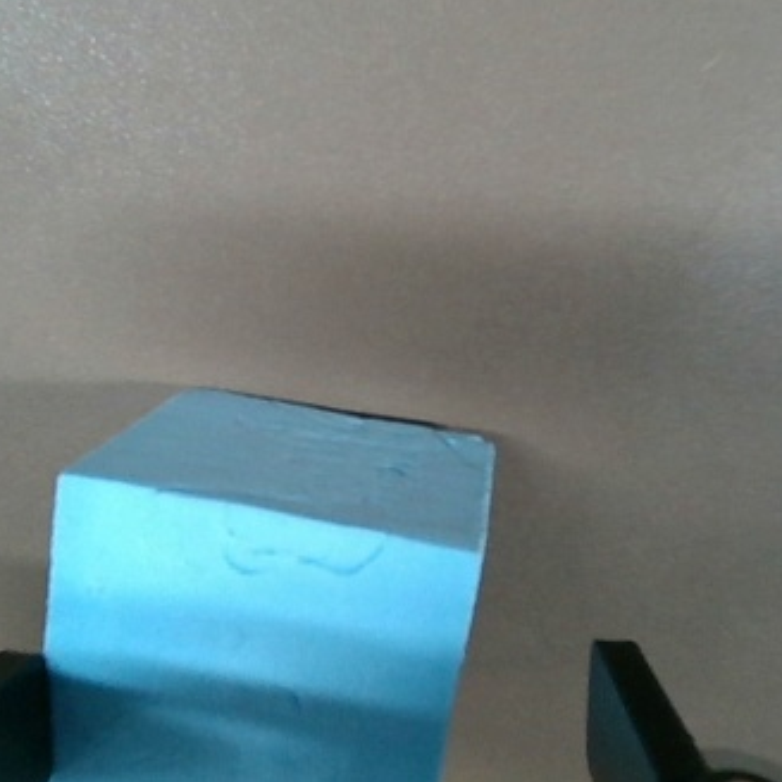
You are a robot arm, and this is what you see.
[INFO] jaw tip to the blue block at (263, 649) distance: 35 millimetres
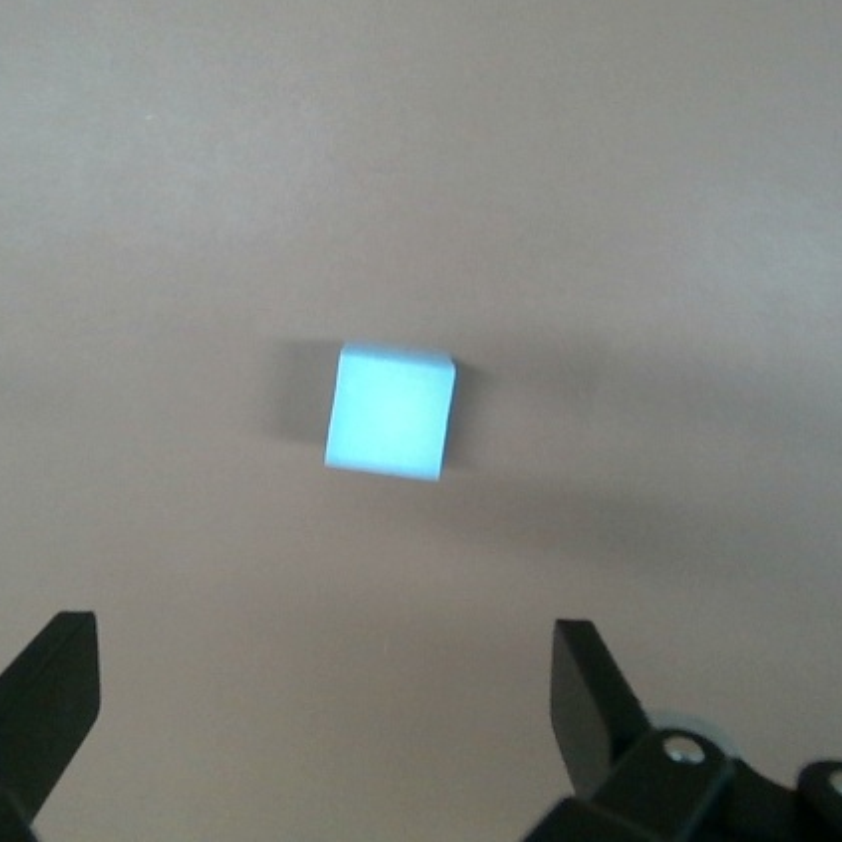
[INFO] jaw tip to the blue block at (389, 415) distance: 239 millimetres
